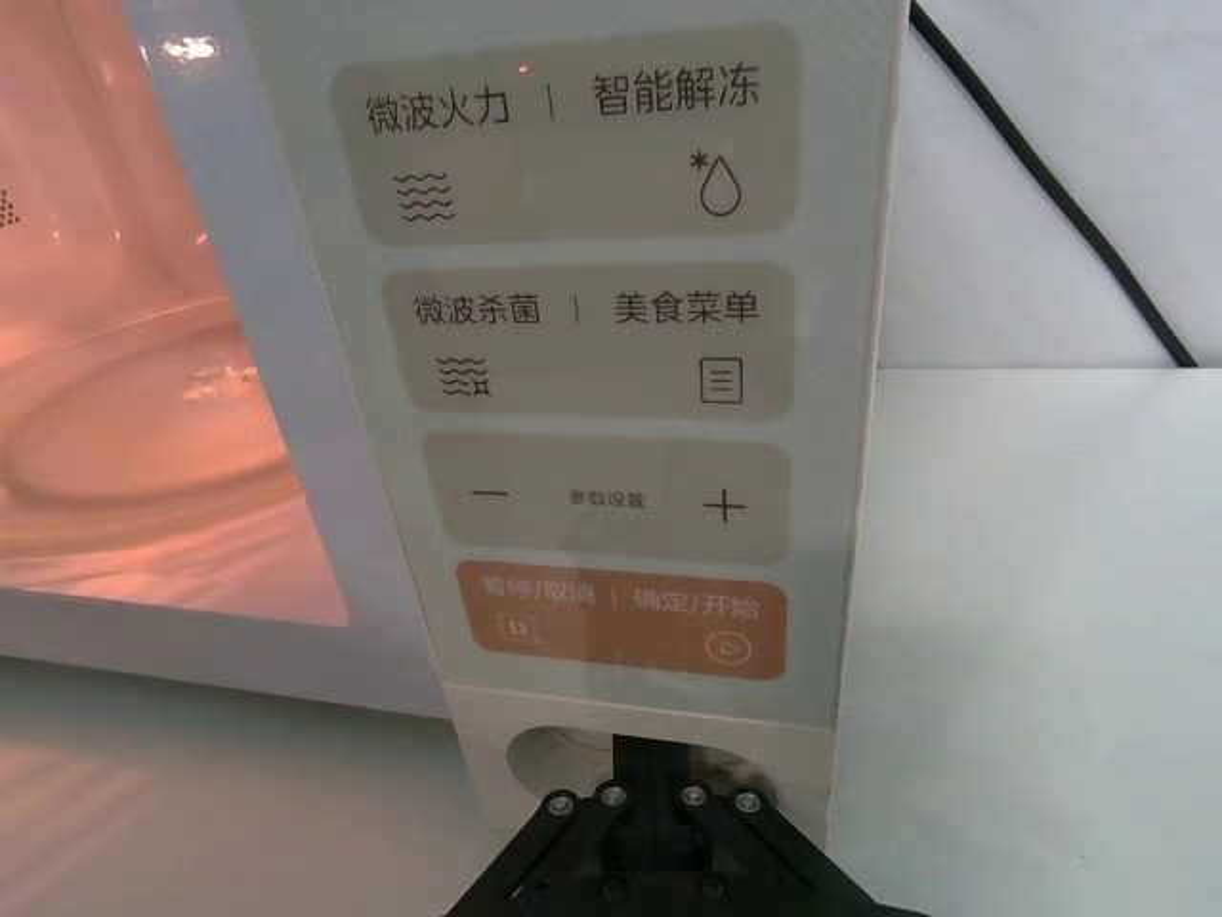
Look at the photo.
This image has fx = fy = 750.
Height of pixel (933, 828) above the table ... 0 in
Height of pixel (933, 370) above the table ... 0 in
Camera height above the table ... 7 in
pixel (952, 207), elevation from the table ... 3 in
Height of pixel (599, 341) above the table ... 6 in
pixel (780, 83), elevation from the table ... 7 in
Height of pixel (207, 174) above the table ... 7 in
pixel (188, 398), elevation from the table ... 2 in
